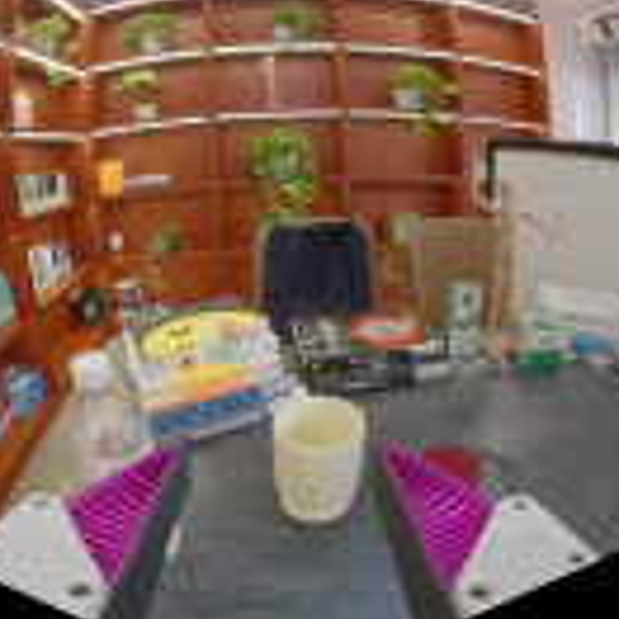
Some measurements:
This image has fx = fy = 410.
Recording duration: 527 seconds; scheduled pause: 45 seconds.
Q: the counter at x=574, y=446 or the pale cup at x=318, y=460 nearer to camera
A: the pale cup
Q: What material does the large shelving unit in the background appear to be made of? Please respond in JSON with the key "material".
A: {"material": "wood"}
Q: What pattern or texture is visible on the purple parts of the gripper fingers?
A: The purple parts have a series of parallel ridges.
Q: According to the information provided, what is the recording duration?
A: 527 seconds
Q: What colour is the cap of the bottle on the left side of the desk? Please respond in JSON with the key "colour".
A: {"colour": "white"}
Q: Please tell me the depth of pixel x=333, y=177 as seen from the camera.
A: 2.560m
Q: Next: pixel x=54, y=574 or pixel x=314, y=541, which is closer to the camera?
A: pixel x=54, y=574
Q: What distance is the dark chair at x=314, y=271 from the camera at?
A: 1.252m
